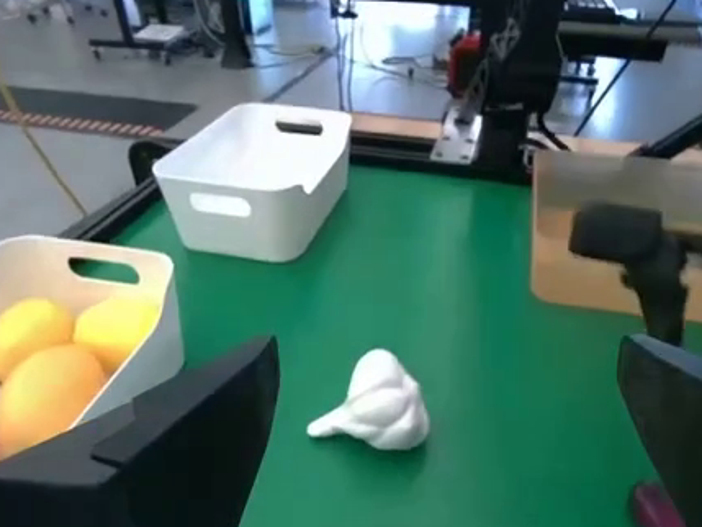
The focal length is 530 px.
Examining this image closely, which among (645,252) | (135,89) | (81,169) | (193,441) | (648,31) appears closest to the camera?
(193,441)

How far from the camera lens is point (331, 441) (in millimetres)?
343

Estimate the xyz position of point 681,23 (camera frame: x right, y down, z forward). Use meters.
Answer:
(0.695, -0.506, 1.056)

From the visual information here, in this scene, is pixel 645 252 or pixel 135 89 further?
pixel 135 89

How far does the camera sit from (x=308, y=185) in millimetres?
503

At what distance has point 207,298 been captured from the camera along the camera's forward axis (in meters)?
0.469

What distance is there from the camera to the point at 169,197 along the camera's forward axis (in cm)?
49.2

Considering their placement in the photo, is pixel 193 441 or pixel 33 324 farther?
pixel 33 324

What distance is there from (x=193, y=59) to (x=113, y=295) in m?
4.328

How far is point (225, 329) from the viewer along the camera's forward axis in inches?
17.18

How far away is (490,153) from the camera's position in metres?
0.624

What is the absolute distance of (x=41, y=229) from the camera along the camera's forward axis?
227.6 centimetres

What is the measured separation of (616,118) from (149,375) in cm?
316.1

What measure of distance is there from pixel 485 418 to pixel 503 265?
184 mm

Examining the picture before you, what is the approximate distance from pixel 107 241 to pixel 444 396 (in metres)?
0.370

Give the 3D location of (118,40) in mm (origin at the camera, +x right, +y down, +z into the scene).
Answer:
(-1828, -1769, 4409)

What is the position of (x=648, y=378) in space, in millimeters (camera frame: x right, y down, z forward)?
(54, 21, 91)

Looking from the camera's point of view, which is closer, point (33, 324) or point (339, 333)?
point (33, 324)

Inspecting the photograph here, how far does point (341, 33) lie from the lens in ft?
13.763

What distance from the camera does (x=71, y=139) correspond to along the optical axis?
303.1 cm

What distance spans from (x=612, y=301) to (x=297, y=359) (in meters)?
0.264

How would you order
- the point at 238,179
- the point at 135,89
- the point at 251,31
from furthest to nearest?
the point at 251,31 → the point at 135,89 → the point at 238,179

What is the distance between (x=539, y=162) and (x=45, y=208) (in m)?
2.414
